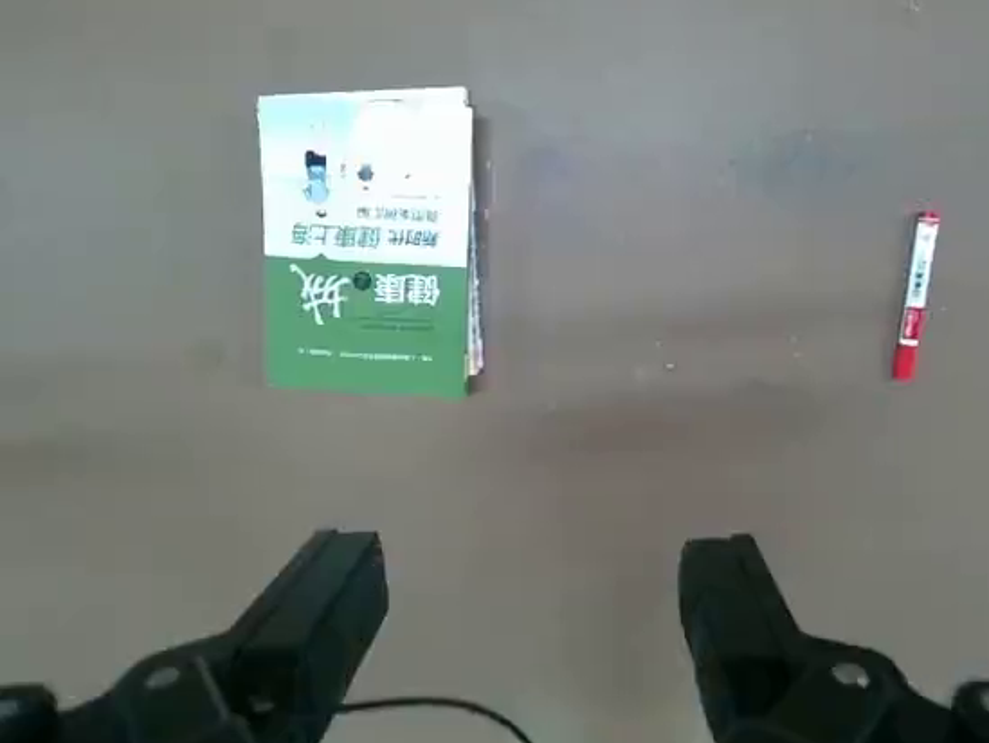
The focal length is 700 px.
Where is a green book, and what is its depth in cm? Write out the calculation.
Position in the image: (366, 172)
Edge pixels: (366, 93), (374, 392)
Size in the image = sqrt((374 - 366)^2 + (392 - 93)^2) = 299 px
Physical size ≈ 24.7 cm
Depth = focal length * physical size / size in the image = 700 * 24.7 / 299 = 57.8 cm
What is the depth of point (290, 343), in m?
0.59
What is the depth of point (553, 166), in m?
0.59
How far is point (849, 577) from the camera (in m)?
0.64
